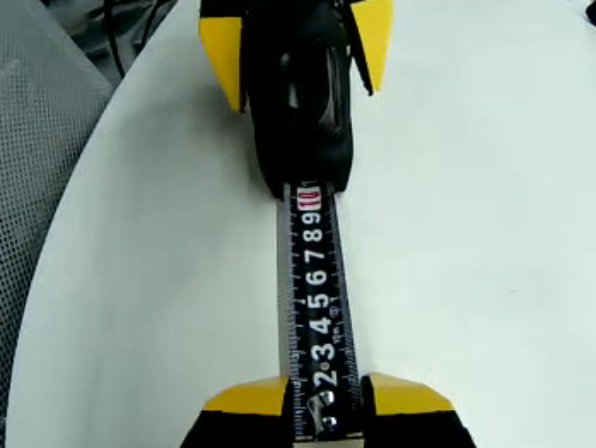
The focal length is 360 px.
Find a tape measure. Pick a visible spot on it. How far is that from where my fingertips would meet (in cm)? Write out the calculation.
Where the fingertips would meet: at (328, 373), depth ≈ 12.5 cm
Tape measure: at (325, 378), depth ≈ 11.6 cm
Forward = object depth − fingertip depth = 11.6 − 12.5 = -0.9 cm
Right of the fingertips ≈ -0.2 cm
Down from the fingertips ≈ -0.3 cm
Straight-line distance = √(forward² + right² + down²) = √((-0.9)² + (-0.2)² + (-0.3)²) = 1.0 cm
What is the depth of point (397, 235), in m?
0.165
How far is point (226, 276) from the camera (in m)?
0.155
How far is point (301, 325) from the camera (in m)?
0.129
